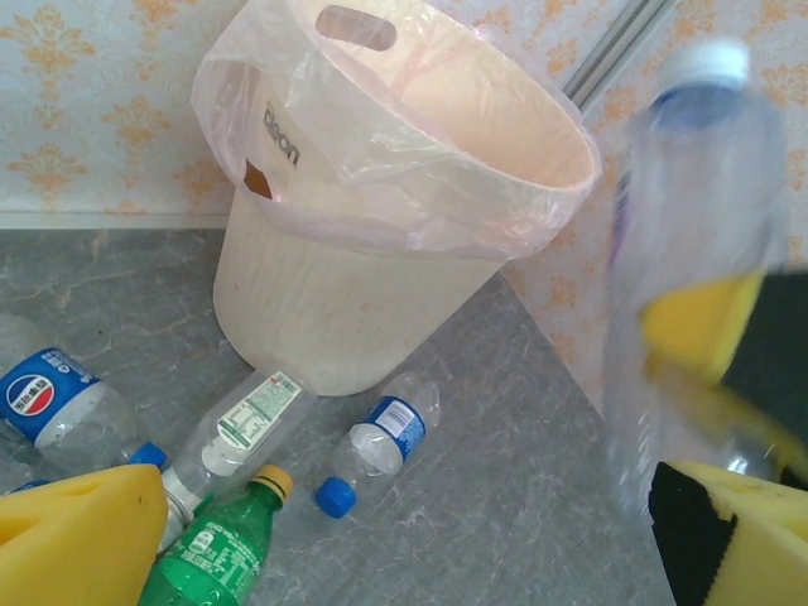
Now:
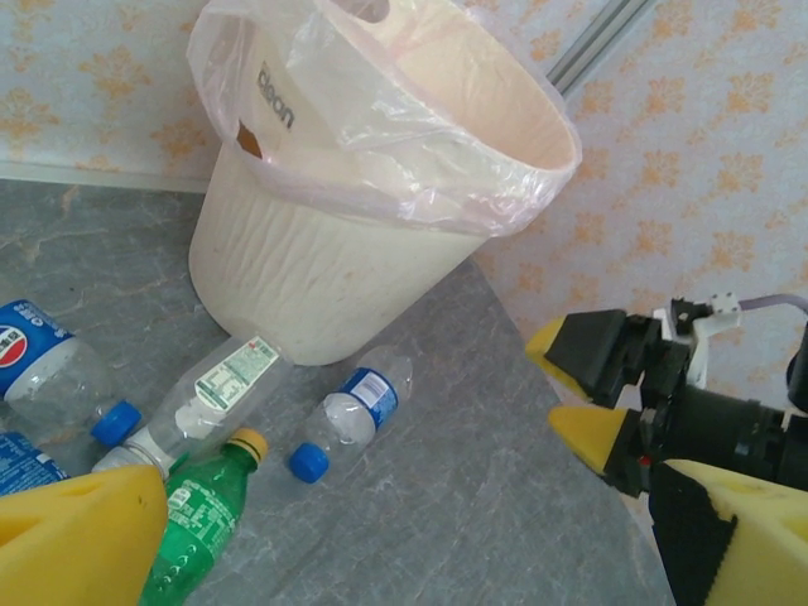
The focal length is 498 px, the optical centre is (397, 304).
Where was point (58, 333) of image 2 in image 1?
[84, 379]
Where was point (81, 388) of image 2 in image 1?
[106, 432]
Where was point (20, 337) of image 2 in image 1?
[48, 385]
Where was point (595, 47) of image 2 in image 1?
[614, 52]
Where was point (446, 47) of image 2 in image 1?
[456, 68]
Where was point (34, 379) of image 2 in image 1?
[61, 426]
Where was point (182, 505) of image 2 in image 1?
[205, 549]
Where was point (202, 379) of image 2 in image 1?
[224, 418]
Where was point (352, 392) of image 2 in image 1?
[377, 421]
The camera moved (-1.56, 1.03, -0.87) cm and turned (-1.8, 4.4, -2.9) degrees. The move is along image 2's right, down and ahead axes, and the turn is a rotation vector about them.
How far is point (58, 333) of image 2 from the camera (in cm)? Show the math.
Same point in image 1: (84, 379)
Lens distortion: small
Without the rotation = (84, 379) rotated by (1.8, -4.4, 2.9) degrees = (26, 349)
Disparity in x = 26 - 58 = -32 px
Pixels from centre = 26 - 397 = -371 px
Depth = (focal length * move right - pixels from centre * move ahead) / disparity = (498 * (-1.56) - (-371) * (-0.87)) / (-32) = (-776.88 - 322.77) / (-32) = -1099.65 / (-32) = 34.4 cm
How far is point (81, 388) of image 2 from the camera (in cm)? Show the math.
Same point in image 1: (106, 432)
Lens distortion: small
Without the rotation = (106, 432) rotated by (1.8, -4.4, 2.9) degrees = (48, 405)
Disparity in x = 48 - 81 = -33 px
Pixels from centre = 48 - 397 = -349 px
Depth = (focal length * move right - pixels from centre * move ahead) / disparity = (498 * (-1.56) - (-349) * (-0.87)) / (-33) = (-776.88 - 303.63) / (-33) = -1080.51 / (-33) = 32.7 cm
